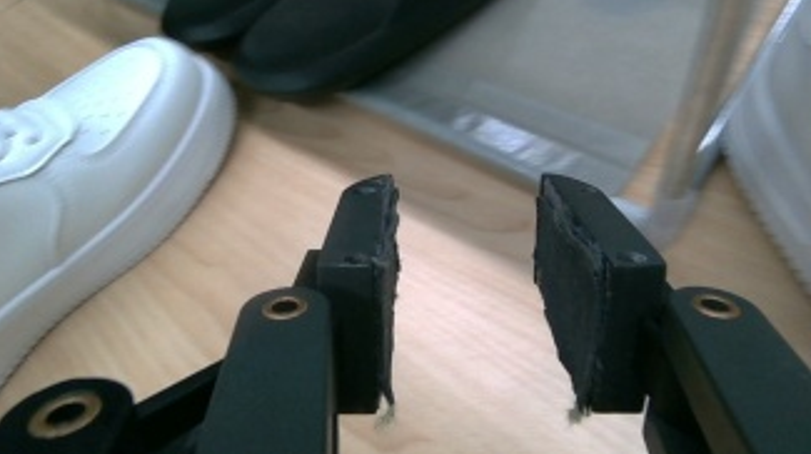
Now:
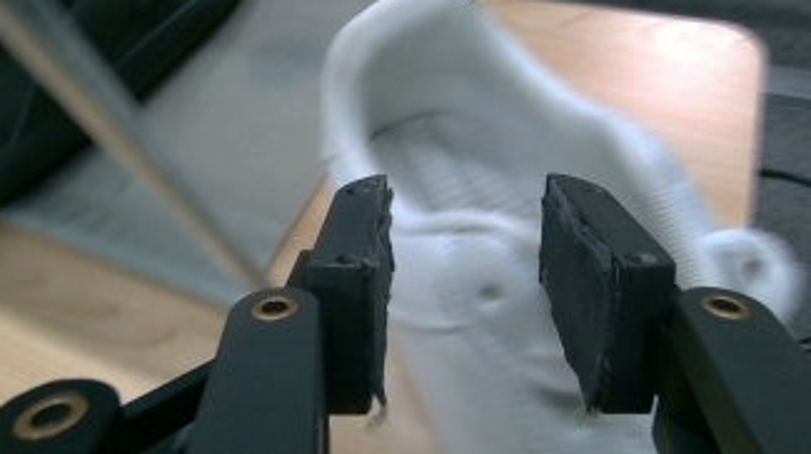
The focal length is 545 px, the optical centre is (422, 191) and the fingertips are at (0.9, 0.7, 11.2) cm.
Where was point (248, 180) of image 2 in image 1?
[597, 96]
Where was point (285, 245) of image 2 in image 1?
[647, 161]
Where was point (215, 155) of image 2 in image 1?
[557, 70]
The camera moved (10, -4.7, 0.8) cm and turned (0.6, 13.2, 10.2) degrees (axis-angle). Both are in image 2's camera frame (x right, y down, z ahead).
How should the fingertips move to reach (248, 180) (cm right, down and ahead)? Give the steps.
Match in image 1: (597, 96)
Lens distortion: small
Corrected for the turn = (597, 96) rotated by (-0.6, -13.2, -10.2) degrees = (448, 88)
Disparity in x = 448 - 248 = 200 px
Pixels from centre = 448 - 422 = 26 px
Depth = (focal length * move right - pixels from centre * move ahead) / disparity = (545 * 10 - 26 * 0.8) / 200 = (5450 - 20.8) / 200 = 5429.2 / 200 = 27.1 cm
Right of the camera = (x - centre x) * depth / focal length = (248 - 422) * 27.1 / 545 = -8.7 cm
Down from the camera = (y - centre y) * depth / focal length = (180 - 191) * 27.1 / 545 = -0.5 cm
Offset = (right, down, depth) - fingertips = (-8.7, -0.5, 27.1) - (0.9, 0.7, 11.2) = (-9.6, -1.2, 15.9) cm
Between the fingers? no
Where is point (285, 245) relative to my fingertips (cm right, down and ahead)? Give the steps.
Match in image 1: (647, 161)
Lens distortion: small
Corrected for the turn = (647, 161) rotated by (-0.6, -13.2, -10.2) degrees = (503, 142)
Disparity in x = 503 - 285 = 218 px
Pixels from centre = 503 - 422 = 81 px
Depth = (focal length * move right - pixels from centre * move ahead) / disparity = (545 * 10 - 81 * 0.8) / 218 = (5450 - 64.8) / 218 = 5385.2 / 218 = 24.7 cm
Right of the camera = (x - centre x) * depth / focal length = (285 - 422) * 24.7 / 545 = -6.2 cm
Down from the camera = (y - centre y) * depth / focal length = (245 - 191) * 24.7 / 545 = 2.4 cm
Offset = (right, down, depth) - fingertips = (-6.2, 2.4, 24.7) - (0.9, 0.7, 11.2) = (-7.1, 1.7, 13.5) cm
Between the fingers? no
